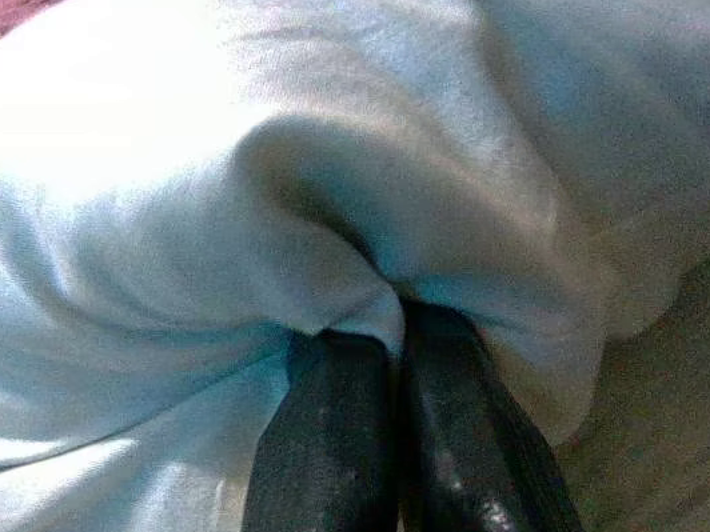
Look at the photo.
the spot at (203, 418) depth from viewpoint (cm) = 9.3
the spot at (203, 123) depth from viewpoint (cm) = 6.7
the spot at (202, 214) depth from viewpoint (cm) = 6.2
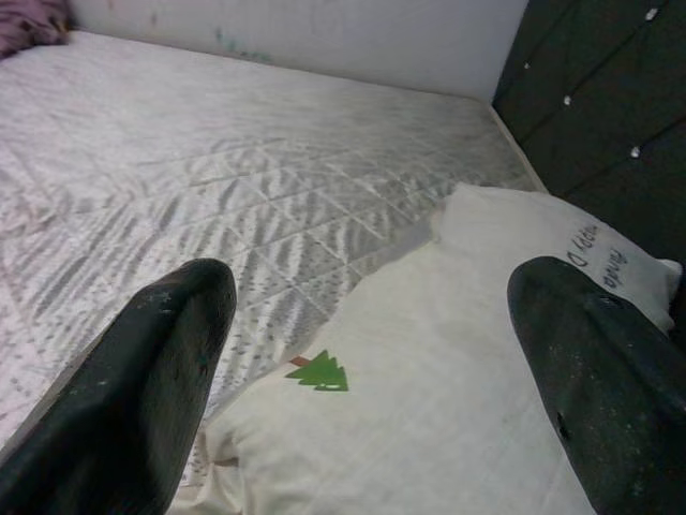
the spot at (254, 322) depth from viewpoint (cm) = 54.3
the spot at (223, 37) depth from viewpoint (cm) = 123.1
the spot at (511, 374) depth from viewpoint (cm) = 33.4
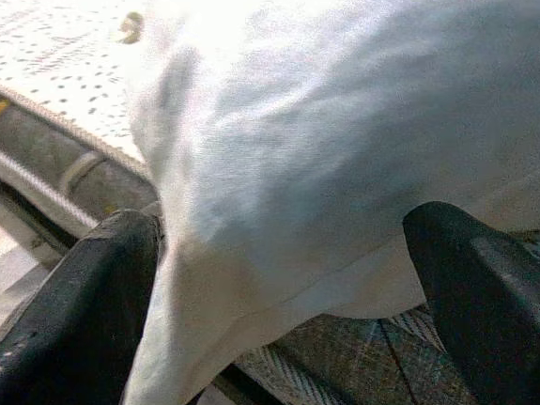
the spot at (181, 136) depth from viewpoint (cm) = 10.8
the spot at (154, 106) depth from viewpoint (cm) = 12.9
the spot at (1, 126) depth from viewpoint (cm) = 36.2
